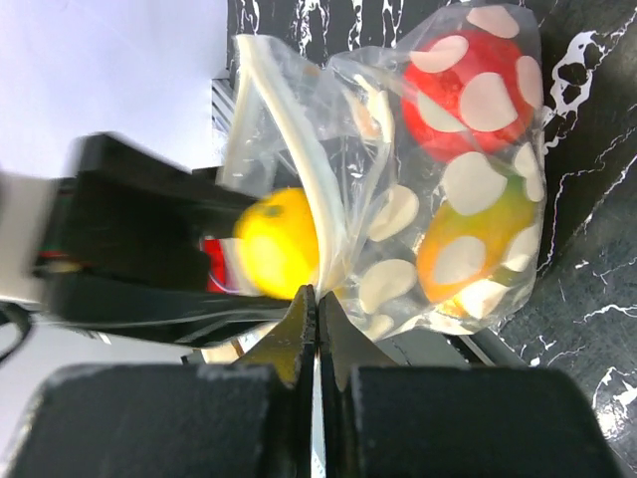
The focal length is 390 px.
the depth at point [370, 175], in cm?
15.7 cm
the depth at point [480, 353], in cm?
32.1 cm
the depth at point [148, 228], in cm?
21.1 cm
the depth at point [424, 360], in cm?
37.9 cm
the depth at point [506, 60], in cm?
19.3 cm
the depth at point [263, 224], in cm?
18.8 cm
